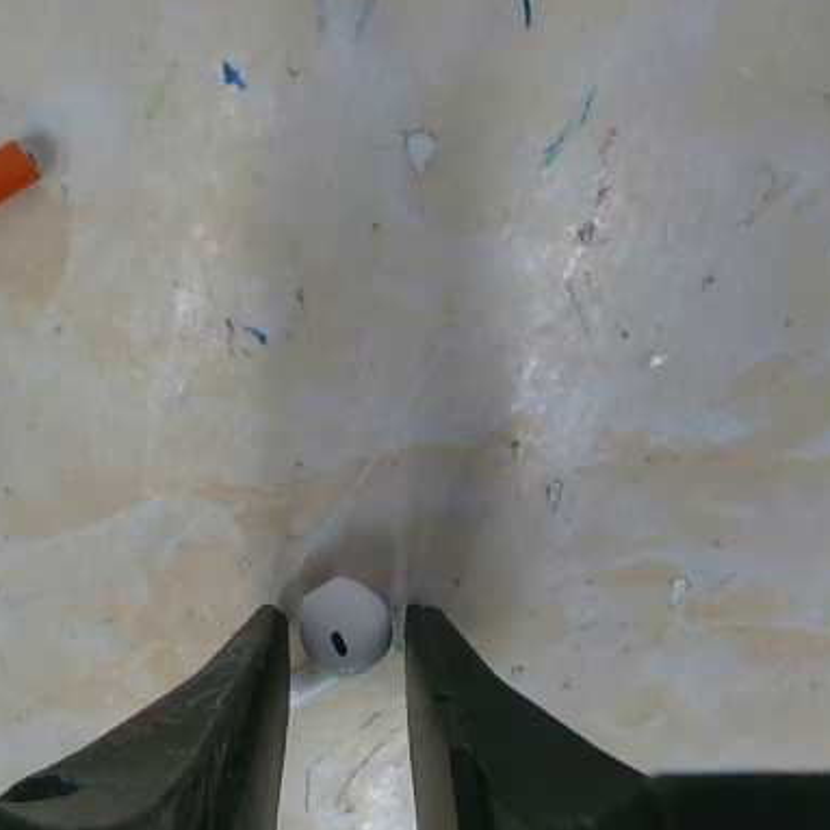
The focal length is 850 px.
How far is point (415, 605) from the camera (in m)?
0.147
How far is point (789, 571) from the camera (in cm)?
14.4
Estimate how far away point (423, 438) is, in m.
0.133
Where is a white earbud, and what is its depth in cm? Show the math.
Pixel: (345, 620)
Edges: (300, 625), (391, 625)
Span in the image = 391 - 300 = 91 px
True span ≈ 1.6 cm
Distance from the camera = focal length * true span / span in the image = 850 * 1.6 / 91 = 14.9 cm
